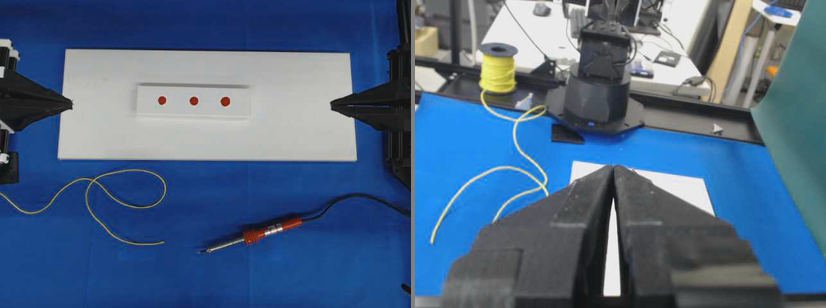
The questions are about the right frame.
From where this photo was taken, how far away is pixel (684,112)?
Approximately 89.8 centimeters
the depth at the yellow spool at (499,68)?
Approximately 80.4 centimeters
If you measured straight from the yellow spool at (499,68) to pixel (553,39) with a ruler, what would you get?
Approximately 44.1 centimeters
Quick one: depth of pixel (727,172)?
Approximately 71.1 centimeters
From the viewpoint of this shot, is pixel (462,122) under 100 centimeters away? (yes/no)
Yes
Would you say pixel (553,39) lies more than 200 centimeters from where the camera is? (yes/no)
No
